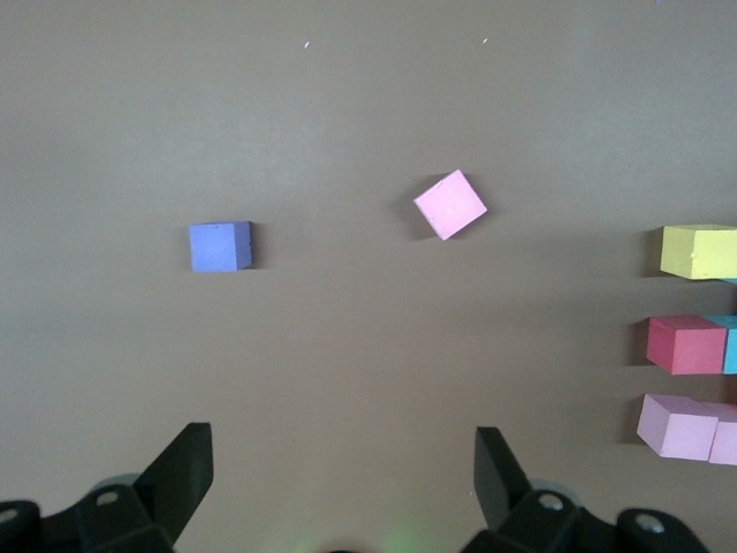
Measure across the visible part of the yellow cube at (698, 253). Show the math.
Actual size ≈ 6.4 cm
Edge pixels: (698, 225), (698, 279)
Apparent size = 279 - 225 = 54 px
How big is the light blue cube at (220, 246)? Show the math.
Actual size ≈ 7.5 cm
Edge pixels: (191, 248), (250, 245)
Apparent size = sqrt((250 - 191)^2 + (248 - 245)^2) = 59 px
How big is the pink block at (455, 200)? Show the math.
Actual size ≈ 6.3 cm
Edge pixels: (428, 220), (473, 189)
Apparent size = sqrt((473 - 428)^2 + (220 - 189)^2) = 55 px
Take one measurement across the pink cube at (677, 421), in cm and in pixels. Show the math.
Actual size ≈ 8.1 cm
Edge pixels: (670, 456), (683, 397)
Apparent size = sqrt((683 - 670)^2 + (456 - 397)^2) = 60 px
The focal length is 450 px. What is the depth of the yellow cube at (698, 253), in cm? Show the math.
Distance from the camera = focal length * actual size / apparent size = 450 * 6.4 / 54 = 53.3 cm
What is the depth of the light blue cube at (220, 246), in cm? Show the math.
Distance from the camera = focal length * actual size / apparent size = 450 * 7.5 / 59 = 57.2 cm
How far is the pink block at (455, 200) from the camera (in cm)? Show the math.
Distance from the camera = focal length * actual size / apparent size = 450 * 6.3 / 55 = 51.5 cm
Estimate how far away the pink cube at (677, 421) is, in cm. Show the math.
Distance from the camera = focal length * actual size / apparent size = 450 * 8.1 / 60 = 60.8 cm
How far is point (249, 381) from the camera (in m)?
0.65
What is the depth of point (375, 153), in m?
0.58
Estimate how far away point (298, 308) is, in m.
0.63
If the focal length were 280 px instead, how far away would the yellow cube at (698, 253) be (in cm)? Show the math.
Distance from the camera = focal length * actual size / apparent size = 280 * 6.4 / 54 = 33.2 cm
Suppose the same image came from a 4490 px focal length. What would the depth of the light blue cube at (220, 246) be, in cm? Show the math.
Distance from the camera = focal length * actual size / apparent size = 4490 * 7.5 / 59 = 570.8 cm
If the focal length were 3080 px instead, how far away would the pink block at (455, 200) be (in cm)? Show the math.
Distance from the camera = focal length * actual size / apparent size = 3080 * 6.3 / 55 = 352.8 cm
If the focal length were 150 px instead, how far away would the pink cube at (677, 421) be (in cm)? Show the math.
Distance from the camera = focal length * actual size / apparent size = 150 * 8.1 / 60 = 20.2 cm
